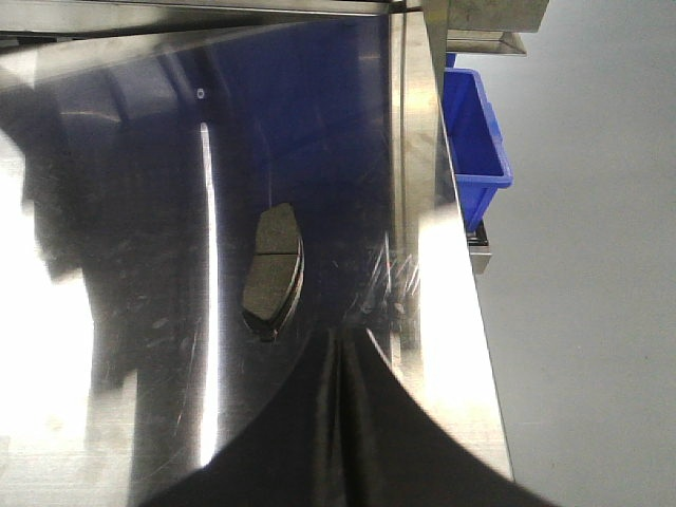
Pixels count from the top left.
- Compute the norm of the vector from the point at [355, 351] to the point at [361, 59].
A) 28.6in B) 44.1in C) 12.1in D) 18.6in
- D)
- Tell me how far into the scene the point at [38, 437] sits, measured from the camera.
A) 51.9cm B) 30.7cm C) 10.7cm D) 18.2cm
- B)
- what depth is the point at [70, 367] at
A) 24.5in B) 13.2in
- B)
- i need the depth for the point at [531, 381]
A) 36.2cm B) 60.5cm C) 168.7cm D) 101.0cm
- D)
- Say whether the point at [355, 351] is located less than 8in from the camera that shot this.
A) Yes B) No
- A)
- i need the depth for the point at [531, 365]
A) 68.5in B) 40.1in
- B)
